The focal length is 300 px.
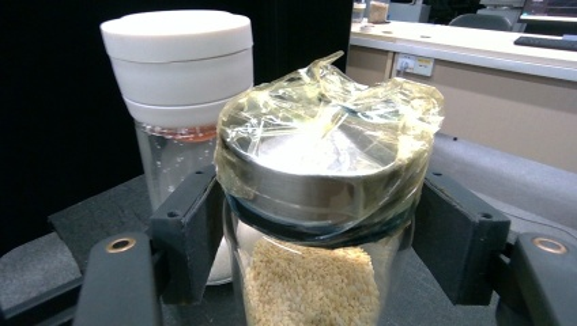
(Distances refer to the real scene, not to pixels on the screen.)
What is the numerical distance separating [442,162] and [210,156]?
2017 millimetres

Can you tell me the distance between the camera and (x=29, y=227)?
3.587 ft

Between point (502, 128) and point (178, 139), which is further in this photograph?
point (502, 128)

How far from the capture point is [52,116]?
38.35 inches

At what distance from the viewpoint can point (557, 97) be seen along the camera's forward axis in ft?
3.700

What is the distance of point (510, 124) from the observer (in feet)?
4.159

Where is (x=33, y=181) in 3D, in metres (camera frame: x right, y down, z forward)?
(-0.889, 0.064, 1.024)

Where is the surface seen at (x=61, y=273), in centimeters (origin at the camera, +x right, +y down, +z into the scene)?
(-85.8, 42.1, 111.4)

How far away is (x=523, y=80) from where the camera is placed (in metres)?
1.177

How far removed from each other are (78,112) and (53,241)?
0.593m

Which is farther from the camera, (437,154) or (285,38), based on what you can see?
(437,154)

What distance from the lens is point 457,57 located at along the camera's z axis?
1.287 m

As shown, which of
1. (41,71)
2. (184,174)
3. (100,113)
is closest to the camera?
(184,174)

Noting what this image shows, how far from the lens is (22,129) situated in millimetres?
935

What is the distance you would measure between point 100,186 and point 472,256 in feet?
4.598

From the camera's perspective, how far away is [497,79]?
4.061ft

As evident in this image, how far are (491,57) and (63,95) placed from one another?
1.615m

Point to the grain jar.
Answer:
(320, 224)
